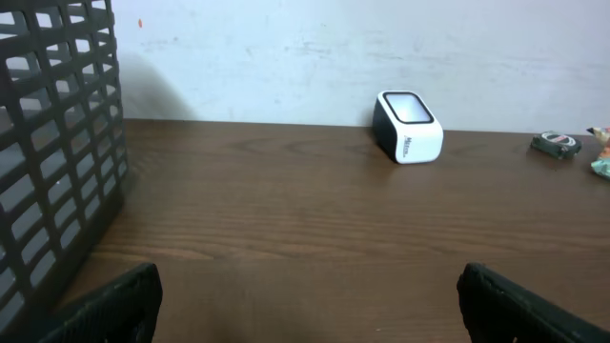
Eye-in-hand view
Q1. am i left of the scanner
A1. Yes.

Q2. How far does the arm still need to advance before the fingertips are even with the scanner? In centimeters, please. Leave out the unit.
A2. 39.7

